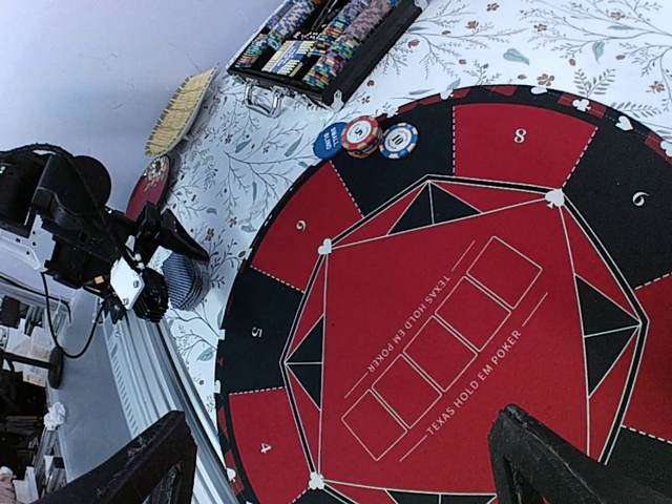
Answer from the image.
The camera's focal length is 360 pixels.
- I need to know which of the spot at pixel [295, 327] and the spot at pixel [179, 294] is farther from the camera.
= spot at pixel [179, 294]
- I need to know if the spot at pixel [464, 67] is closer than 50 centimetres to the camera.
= Yes.
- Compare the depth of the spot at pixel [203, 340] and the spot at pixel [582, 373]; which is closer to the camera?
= spot at pixel [582, 373]
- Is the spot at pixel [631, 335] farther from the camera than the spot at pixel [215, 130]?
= No.
